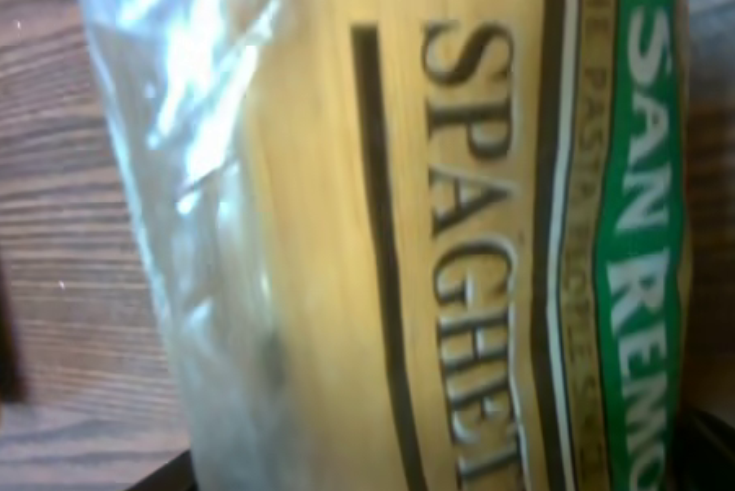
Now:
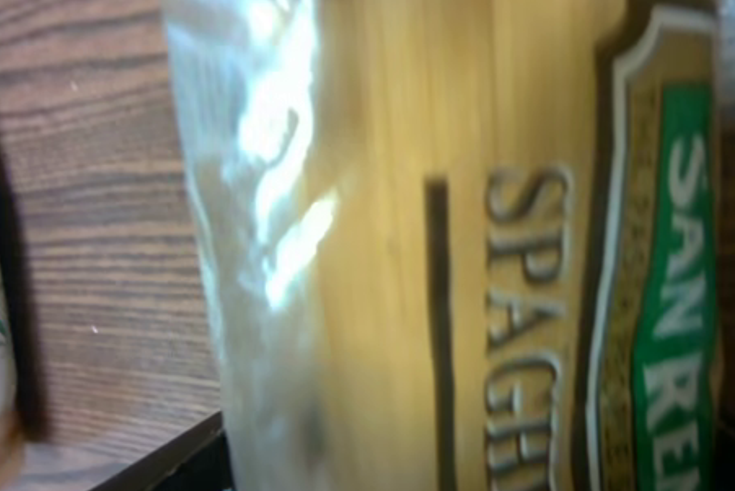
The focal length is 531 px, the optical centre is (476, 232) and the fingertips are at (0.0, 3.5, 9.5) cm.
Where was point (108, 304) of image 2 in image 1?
[73, 257]
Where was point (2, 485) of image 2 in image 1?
out of view
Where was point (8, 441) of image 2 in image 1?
out of view
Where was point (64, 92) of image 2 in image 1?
[8, 31]
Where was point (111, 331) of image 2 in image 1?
[78, 286]
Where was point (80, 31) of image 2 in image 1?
out of view
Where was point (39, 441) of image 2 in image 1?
[15, 401]
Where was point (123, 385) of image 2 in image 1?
[94, 341]
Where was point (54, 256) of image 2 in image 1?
[14, 210]
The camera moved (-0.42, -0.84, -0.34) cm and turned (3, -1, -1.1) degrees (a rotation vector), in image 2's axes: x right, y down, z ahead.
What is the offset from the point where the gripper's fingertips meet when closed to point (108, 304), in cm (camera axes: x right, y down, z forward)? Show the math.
In image 1: (73, 257)
Lens distortion: small
With the camera's turn undone = (73, 257) rotated by (-3, 1, 1.1) degrees = (85, 277)
Disparity in y = 277 − 304 = -27 px
Pixels from centre = 277 − 232 = 45 px
Depth = (focal length × move down − pixels from centre × move ahead) ÷ disparity = (531 × (-0.84) − 45 × (-0.34)) ÷ (-27) = (-446.04 − (-15.3)) ÷ (-27) = -430.74 ÷ (-27) = 16.0 cm
Right of the camera = (x − centre x) × depth ÷ focal length = (108 − 476) × 16.0 ÷ 531 = -11.1 cm
Down from the camera = (y − centre y) × depth ÷ focal length = (304 − 232) × 16.0 ÷ 531 = 2.2 cm
From the fingertips = (right, down, depth) − fingertips = (-11.1, 2.2, 16.0) − (0.0, 3.5, 9.5) = (-11.1, -1.3, 6.5) cm
Between the fingers? no
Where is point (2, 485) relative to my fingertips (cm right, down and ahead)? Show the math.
In image 1: out of view, so can't triangulate
Depth ≈ 17.4 cm
Right of the camera ≈ -15.7 cm
Down from the camera ≈ 8.4 cm
From the fingertips = (right, down, depth) − fingertips = (-15.7, 8.4, 17.4) − (0.0, 3.5, 9.5) = (-15.7, 4.9, 7.9) cm
Between the fingers? no
